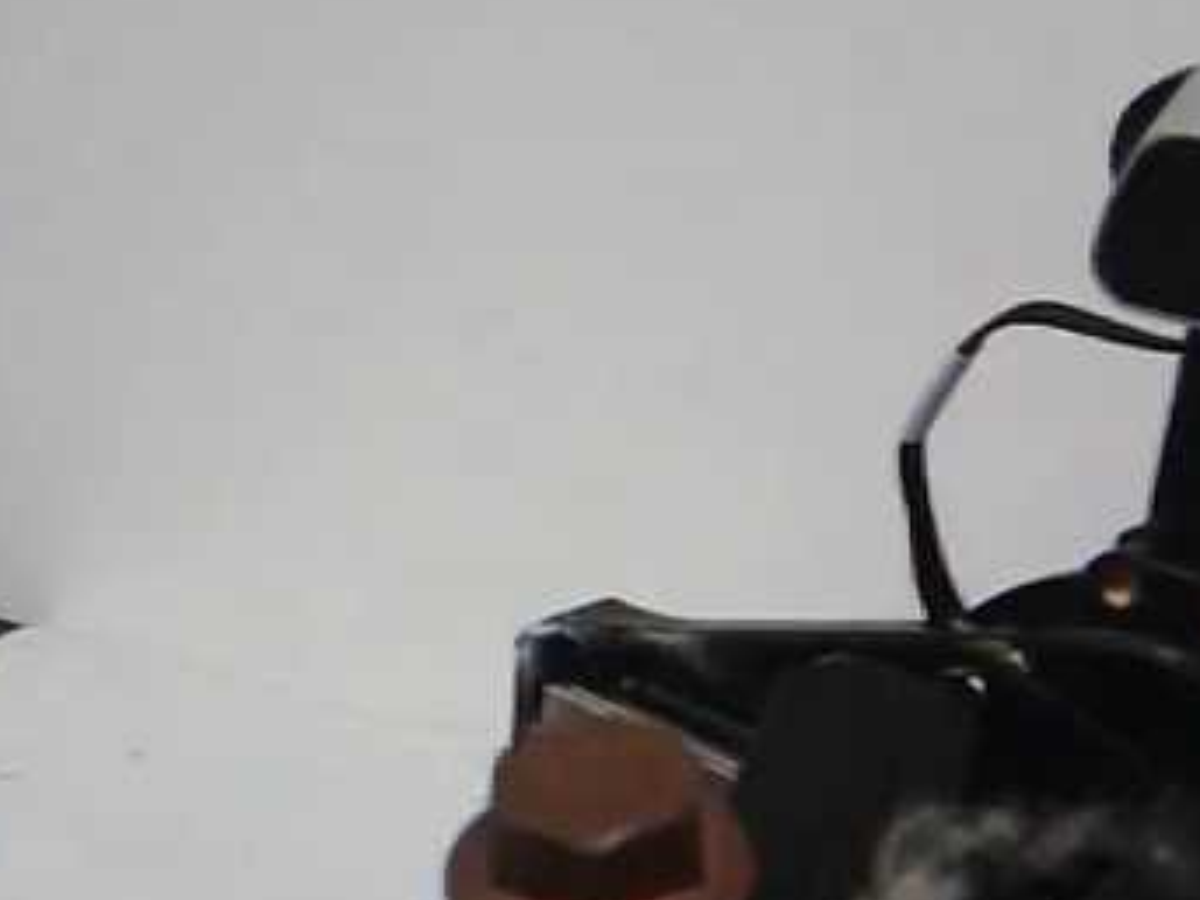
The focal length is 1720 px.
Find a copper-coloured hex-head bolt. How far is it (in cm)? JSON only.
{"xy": [606, 863], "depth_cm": 10.4}
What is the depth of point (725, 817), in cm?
11.3
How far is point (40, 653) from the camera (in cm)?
76.1
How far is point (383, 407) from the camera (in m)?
0.667
